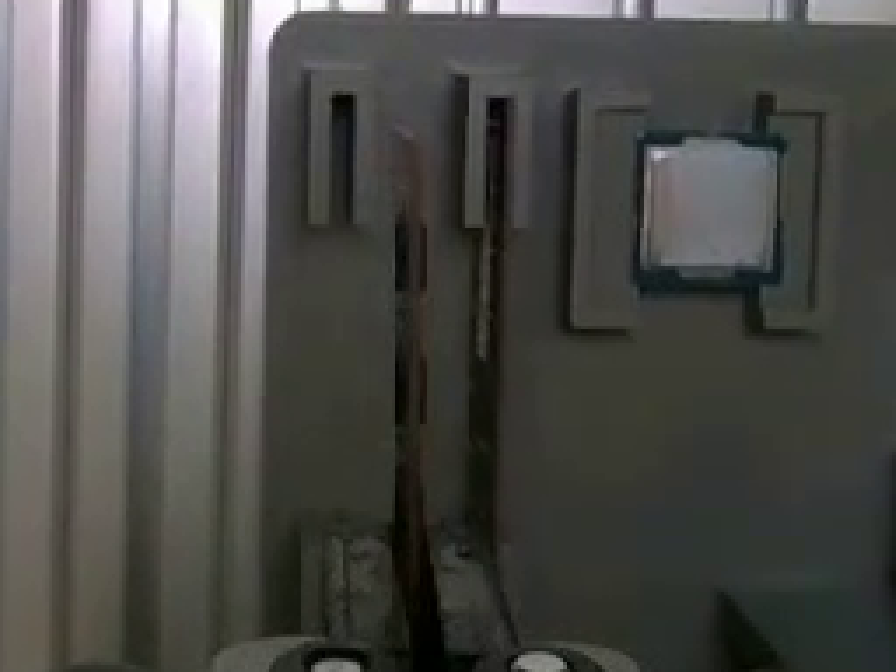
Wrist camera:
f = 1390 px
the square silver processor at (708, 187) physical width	3.2 cm
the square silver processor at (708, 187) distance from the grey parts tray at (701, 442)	6.6 cm
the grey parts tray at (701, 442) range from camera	34.5 cm
